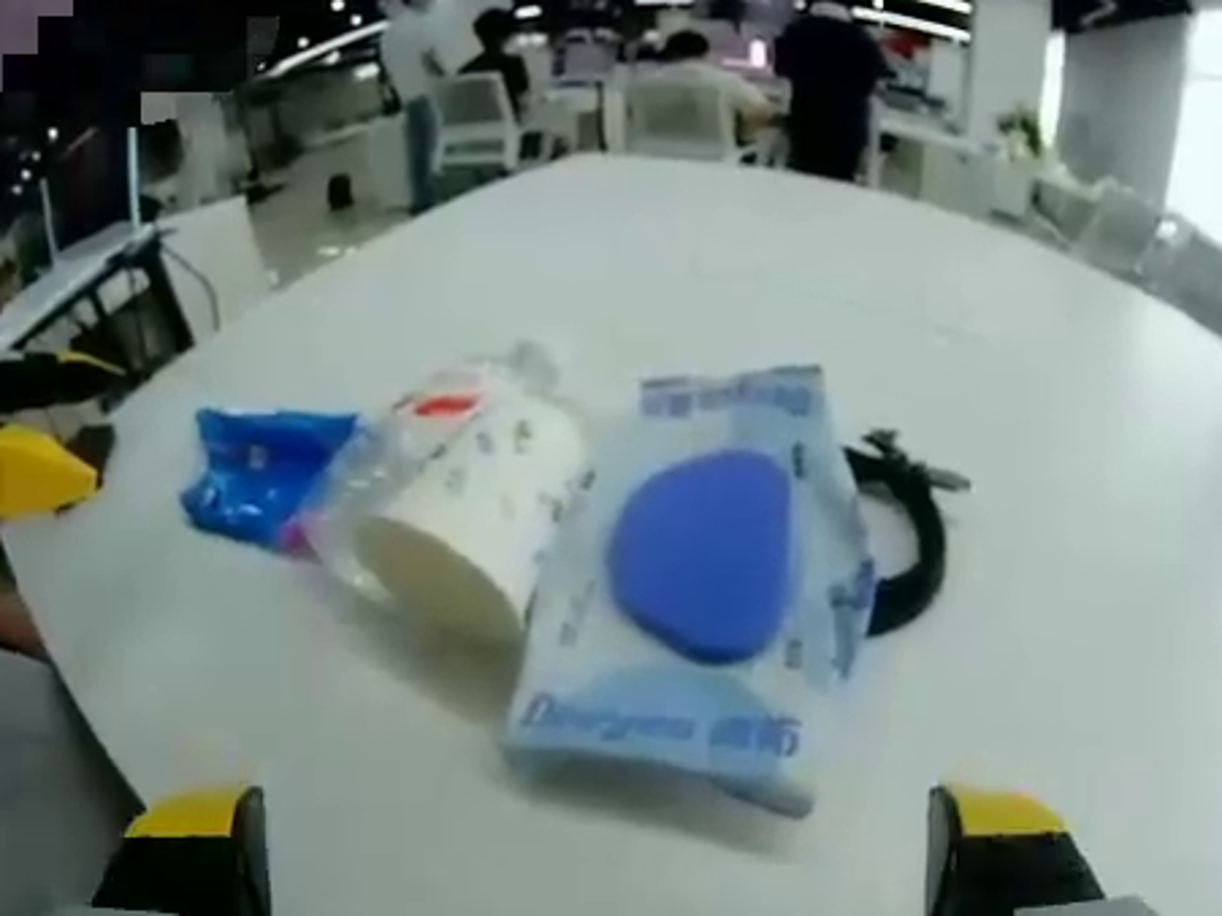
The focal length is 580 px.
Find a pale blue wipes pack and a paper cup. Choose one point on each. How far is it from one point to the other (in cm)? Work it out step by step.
Pale blue wipes pack: pixel (667, 665), depth ≈ 19.8 cm
Paper cup: pixel (456, 548), depth ≈ 18.0 cm
Gap across the image ≈ 8.1 cm
Depth gap = 19.8 − 18.0 = 1.8 cm
Total distance = √(gap across the image² + depth gap²) = √(8.1² + 1.8²) = 8.3 cm
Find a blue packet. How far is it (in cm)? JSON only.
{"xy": [269, 459], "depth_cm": 29.5}
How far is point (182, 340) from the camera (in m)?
0.695
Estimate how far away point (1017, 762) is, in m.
0.168
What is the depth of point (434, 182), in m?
2.811
